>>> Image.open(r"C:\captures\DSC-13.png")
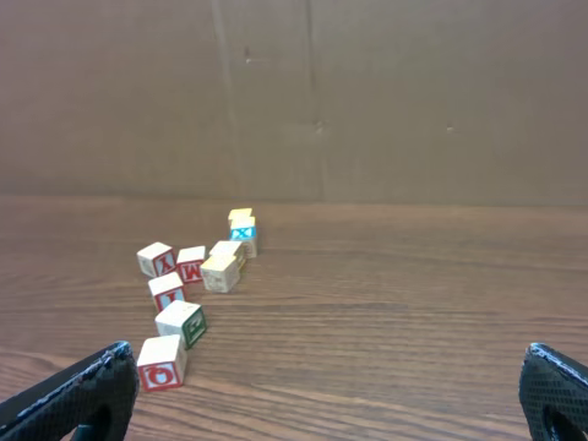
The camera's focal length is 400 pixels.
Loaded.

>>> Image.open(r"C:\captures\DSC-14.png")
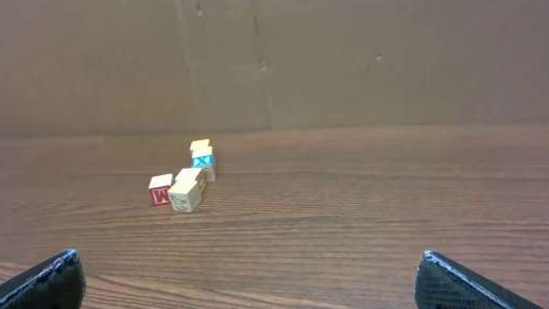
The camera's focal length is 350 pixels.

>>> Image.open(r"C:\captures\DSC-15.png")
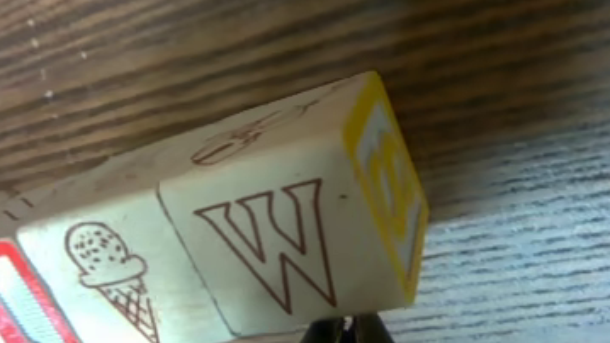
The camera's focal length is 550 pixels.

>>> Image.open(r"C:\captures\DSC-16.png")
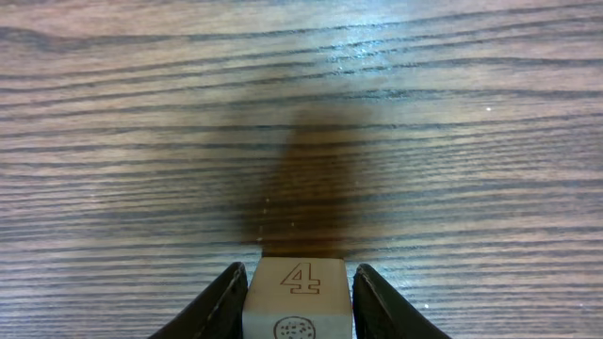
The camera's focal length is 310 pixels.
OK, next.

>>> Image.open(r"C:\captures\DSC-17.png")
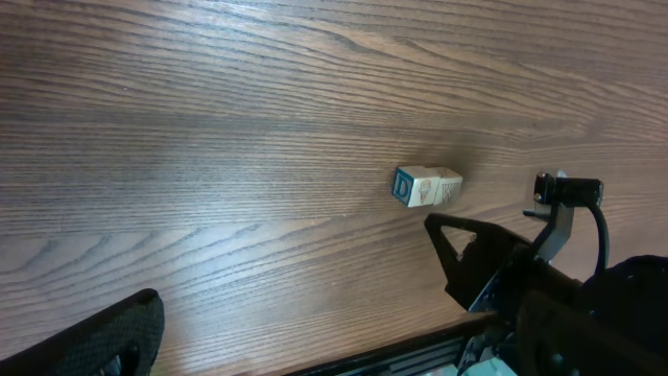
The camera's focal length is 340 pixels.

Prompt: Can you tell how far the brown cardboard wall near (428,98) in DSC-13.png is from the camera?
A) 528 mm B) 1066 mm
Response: A) 528 mm

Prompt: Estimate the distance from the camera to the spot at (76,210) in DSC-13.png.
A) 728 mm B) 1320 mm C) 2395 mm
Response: A) 728 mm

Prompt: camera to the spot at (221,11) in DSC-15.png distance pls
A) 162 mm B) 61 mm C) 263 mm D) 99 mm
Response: D) 99 mm

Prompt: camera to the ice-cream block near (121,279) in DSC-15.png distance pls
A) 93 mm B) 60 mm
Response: A) 93 mm

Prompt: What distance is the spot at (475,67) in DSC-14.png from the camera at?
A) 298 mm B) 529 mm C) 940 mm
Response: B) 529 mm

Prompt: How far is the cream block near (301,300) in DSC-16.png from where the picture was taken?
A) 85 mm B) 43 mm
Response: A) 85 mm

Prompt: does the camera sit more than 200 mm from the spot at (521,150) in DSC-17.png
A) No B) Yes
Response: B) Yes

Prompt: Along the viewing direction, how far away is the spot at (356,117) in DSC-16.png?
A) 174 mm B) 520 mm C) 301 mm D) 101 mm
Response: D) 101 mm

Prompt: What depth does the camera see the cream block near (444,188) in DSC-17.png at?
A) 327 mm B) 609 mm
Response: A) 327 mm

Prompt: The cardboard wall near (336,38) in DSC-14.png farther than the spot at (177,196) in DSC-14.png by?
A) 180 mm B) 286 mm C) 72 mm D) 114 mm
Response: D) 114 mm

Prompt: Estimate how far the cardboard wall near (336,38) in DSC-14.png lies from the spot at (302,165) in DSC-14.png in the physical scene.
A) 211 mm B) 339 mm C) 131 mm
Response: A) 211 mm

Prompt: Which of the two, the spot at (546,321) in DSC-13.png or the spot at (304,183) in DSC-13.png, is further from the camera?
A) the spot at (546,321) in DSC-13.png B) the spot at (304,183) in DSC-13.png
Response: B) the spot at (304,183) in DSC-13.png

